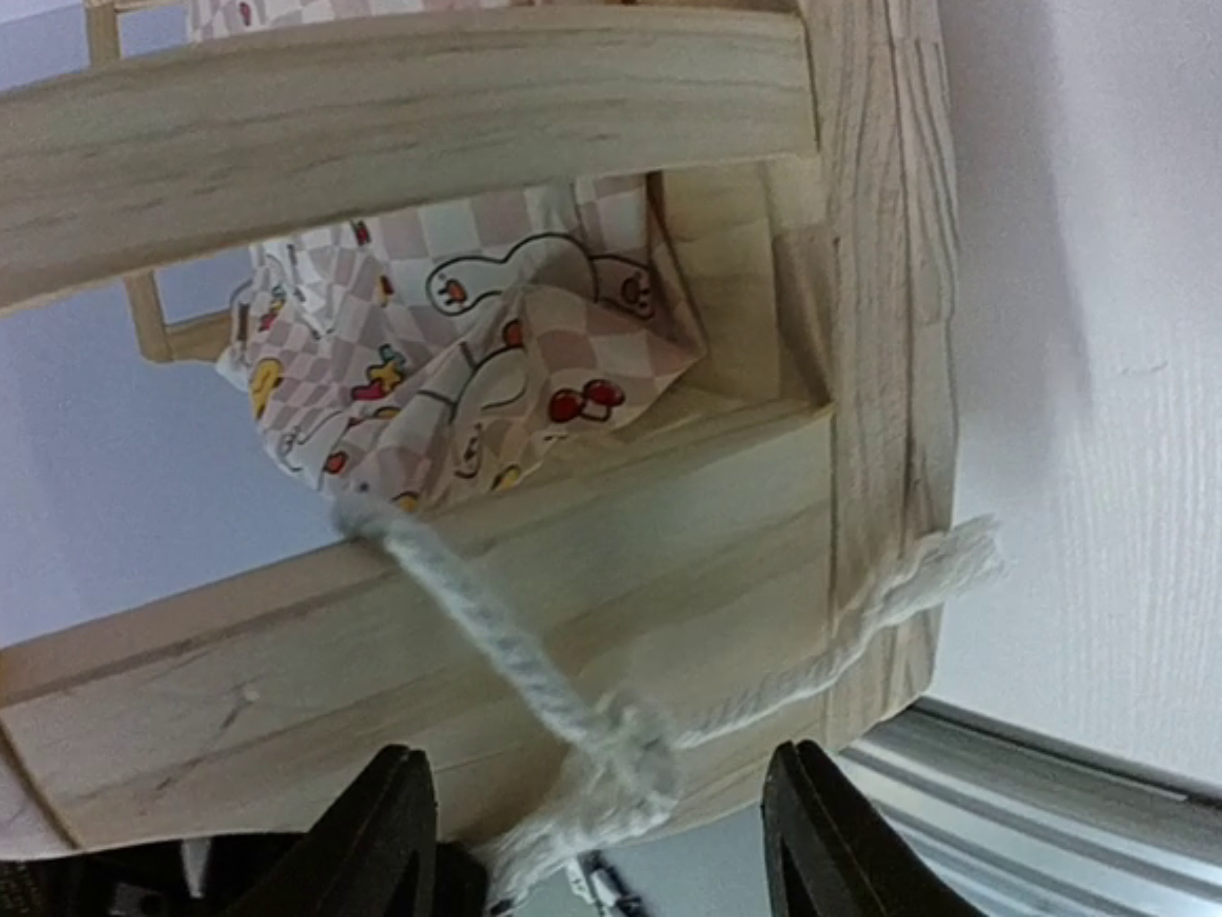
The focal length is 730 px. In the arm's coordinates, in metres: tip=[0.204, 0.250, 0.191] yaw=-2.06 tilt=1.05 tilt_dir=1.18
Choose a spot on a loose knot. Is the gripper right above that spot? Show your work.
Loose knot: at (624, 749)
Going straight down, the gripper lands at: (1148, 411)
Error right in the image ≈ -0.014 m
Error up in the image ≈ -0.022 m
Image right, in the arm's axes = (cos(yaw), sin(yaw)) = (cos(-2.06), sin(-2.06)) = (-0.470, -0.883)
Image up, in the arm's axes = (-sin(yaw), cos(yaw)) = (0.883, -0.470)
Move = error right × image right + error up × image up = -0.014 × (-0.470, -0.883) + (-0.022) × (0.883, -0.470) = (-0.013, 0.023) m
Goal = tip + move = (0.204, 0.250) + (-0.013, 0.023) = (0.191, 0.273) m
Distance to move = √((-0.013)² + 0.023²) = 0.026 m
Lined up (within 0.02 m)? 0.026 ≥ 0.02, so no
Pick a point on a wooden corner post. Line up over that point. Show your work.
Wooden corner post: at (883, 222)
Going straight down, the gripper lands at: (1148, 411)
Error right in the image ≈ -0.038 m
Error up in the image ≈ 0.057 m
Image right, in the arm's axes = (cos(yaw), sin(yaw)) = (cos(-2.06), sin(-2.06)) = (-0.470, -0.883)
Image up, in the arm's axes = (-sin(yaw), cos(yaw)) = (0.883, -0.470)
Move = error right × image right + error up × image up = -0.038 × (-0.470, -0.883) + 0.057 × (0.883, -0.470) = (0.068, 0.007) m
Goal = tip + move = (0.204, 0.250) + (0.068, 0.007) = (0.272, 0.257) m
Distance to move = √(0.068² + 0.007²) = 0.068 m
Lined up already (within 0.02 m)? 0.068 ≥ 0.02, so no
